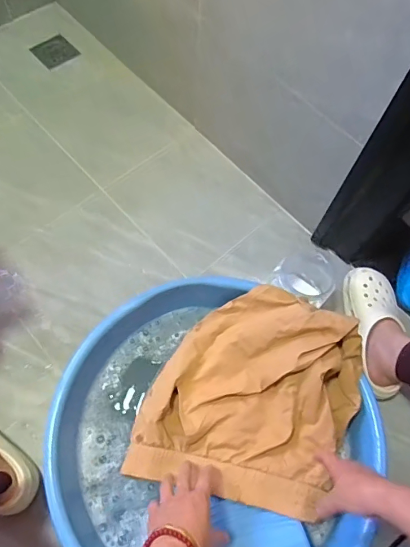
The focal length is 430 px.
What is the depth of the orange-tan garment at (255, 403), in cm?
61.8
